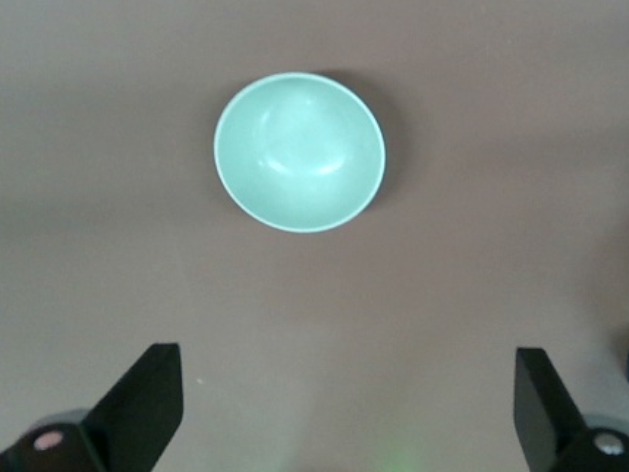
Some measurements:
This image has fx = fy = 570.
The green bowl measures 14 centimetres across.
Along the camera's viewing axis, the green bowl is 51 centimetres out.
